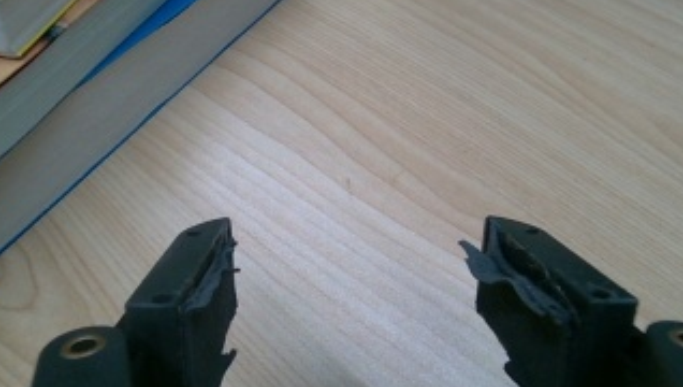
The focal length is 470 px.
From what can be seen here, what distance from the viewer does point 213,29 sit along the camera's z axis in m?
0.194

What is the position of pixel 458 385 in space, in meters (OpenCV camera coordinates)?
(0.034, 0.056, 0.135)

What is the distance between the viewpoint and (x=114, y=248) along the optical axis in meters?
0.144

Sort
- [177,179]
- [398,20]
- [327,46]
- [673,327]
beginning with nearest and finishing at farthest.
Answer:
[673,327] < [177,179] < [327,46] < [398,20]

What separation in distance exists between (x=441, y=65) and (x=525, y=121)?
4.7 centimetres

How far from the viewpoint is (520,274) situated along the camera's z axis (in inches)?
3.43

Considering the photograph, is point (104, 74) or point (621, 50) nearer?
point (104, 74)

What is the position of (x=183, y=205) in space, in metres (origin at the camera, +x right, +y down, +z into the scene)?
(-0.054, 0.004, 0.158)

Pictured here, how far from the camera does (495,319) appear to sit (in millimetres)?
91

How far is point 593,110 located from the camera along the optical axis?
22.4 cm

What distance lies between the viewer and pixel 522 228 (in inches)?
3.67

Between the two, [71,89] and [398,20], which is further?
[398,20]

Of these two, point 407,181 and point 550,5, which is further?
point 550,5

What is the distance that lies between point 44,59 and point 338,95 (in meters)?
0.113

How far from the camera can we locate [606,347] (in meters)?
0.069

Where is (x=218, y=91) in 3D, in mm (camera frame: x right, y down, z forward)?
(-52, -42, 194)

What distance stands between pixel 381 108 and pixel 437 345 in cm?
10.3

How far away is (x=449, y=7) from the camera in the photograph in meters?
0.260

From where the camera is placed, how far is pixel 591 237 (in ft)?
0.582

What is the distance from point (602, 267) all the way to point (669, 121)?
4.04 inches

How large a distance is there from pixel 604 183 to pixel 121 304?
0.613 feet

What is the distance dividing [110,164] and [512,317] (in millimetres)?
142

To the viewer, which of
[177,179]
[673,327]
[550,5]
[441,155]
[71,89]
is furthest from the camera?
[550,5]
